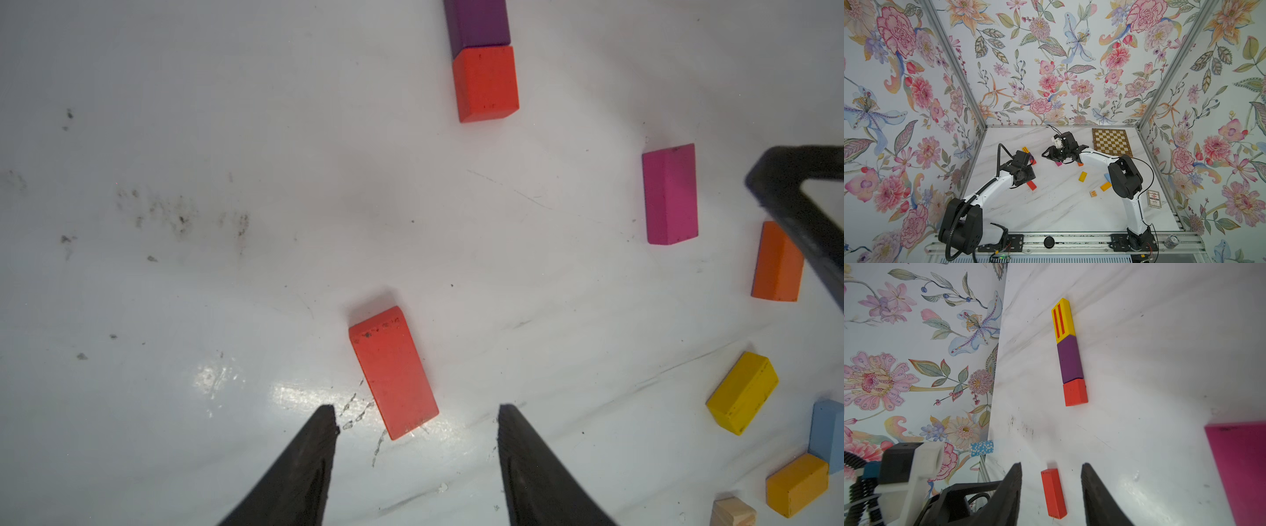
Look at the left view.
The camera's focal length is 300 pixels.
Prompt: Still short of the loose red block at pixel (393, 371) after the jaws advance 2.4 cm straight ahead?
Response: yes

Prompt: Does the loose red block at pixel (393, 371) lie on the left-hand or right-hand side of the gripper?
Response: left

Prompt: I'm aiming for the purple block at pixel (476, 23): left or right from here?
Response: right

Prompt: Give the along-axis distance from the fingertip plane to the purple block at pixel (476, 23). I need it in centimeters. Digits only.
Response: 12.1

